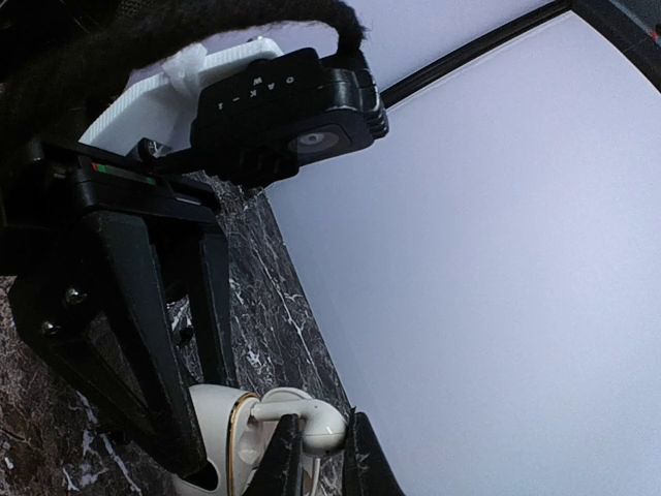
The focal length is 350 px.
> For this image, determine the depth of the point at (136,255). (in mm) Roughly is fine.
90 millimetres
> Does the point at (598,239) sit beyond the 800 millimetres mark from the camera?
No
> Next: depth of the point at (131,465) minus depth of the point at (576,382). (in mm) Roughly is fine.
-271 millimetres
